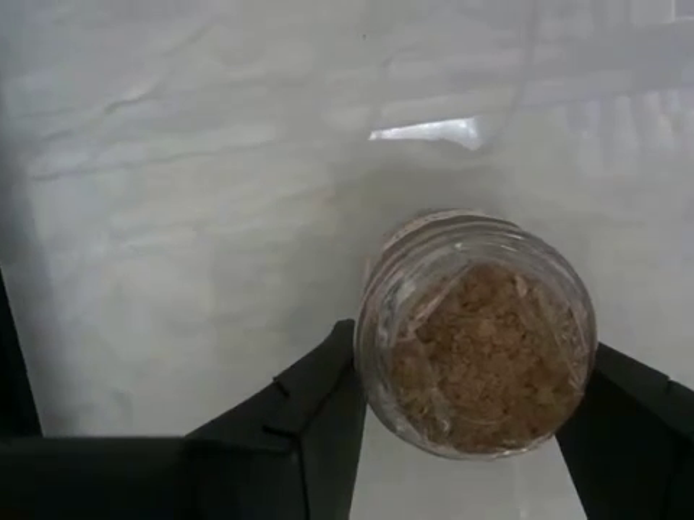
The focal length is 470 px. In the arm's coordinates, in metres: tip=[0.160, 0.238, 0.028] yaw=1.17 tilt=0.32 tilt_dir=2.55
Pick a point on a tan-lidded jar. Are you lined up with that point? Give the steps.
Tan-lidded jar: pixel (476, 335)
Going straight down, the gripper lands at: (452, 345)
Gap right in the picture ≈ -0.002 m
Gap up in the picture ≈ 0.009 m
Picture right, in the arm's axes = (cos(yaw), sin(yaw)) = (cos(1.17), sin(1.17)) = (0.390, 0.921)
Picture up, in the arm's axes = (-sin(yaw), cos(yaw)) = (-0.921, 0.390)
Move = gap right × picture right + gap up × picture up = -0.002 × (0.390, 0.921) + 0.009 × (-0.921, 0.390) = (-0.009, 0.002) m
Goal = tip + move = (0.160, 0.238) + (-0.009, 0.002) = (0.151, 0.240) m
Length of the move = √((-0.009)² + 0.002²) = 0.009 m
Lined up (within 0.02 m)? 0.009 < 0.02, so yes
